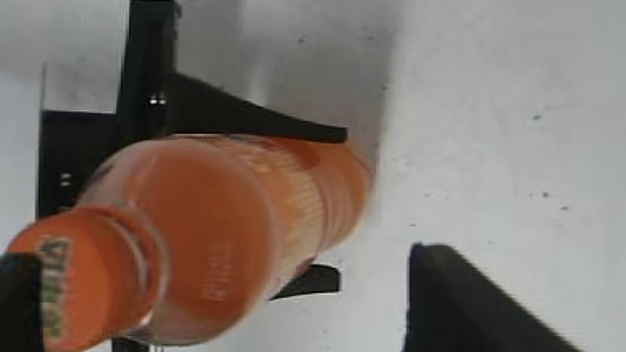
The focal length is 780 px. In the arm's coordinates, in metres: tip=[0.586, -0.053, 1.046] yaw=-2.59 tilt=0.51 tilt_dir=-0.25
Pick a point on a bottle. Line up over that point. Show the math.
Bottle: pixel (230, 231)
Where the gripper would land: (419, 160)
Error right in the image ~ -0.028 m
Error up in the image ~ -0.003 m
Image right, in the arm's axes = (cos(yaw), sin(yaw)) = (cos(-2.59), sin(-2.59)) = (-0.852, -0.524)
Image up, in the arm's axes = (-sin(yaw), cos(yaw)) = (0.524, -0.852)
Move = error right * image right + error up * image up = -0.028 * (-0.852, -0.524) + (-0.003) * (0.524, -0.852) = (0.022, 0.017) m
Target = tip + move = (0.586, -0.053) + (0.022, 0.017) = (0.608, -0.036) m
Length of the move = sqrt(0.022**2 + 0.017**2) = 0.028 m
Lined up already (within 0.02 m)? 0.028 >= 0.02, so no
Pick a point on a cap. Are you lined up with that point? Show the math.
Cap: pixel (69, 279)
Where the gripper would land: (419, 160)
Error right in the image ~ -0.045 m
Error up in the image ~ -0.005 m
Image right, in the arm's axes = (cos(yaw), sin(yaw)) = (cos(-2.59), sin(-2.59)) = (-0.852, -0.524)
Image up, in the arm's axes = (-sin(yaw), cos(yaw)) = (0.524, -0.852)
Move = error right * image right + error up * image up = -0.045 * (-0.852, -0.524) + (-0.005) * (0.524, -0.852) = (0.036, 0.028) m
Target = tip + move = (0.586, -0.053) + (0.036, 0.028) = (0.622, -0.025) m
Length of the move = sqrt(0.036**2 + 0.028**2) = 0.046 m
Lined up (within 0.02 m)? 0.046 >= 0.02, so no
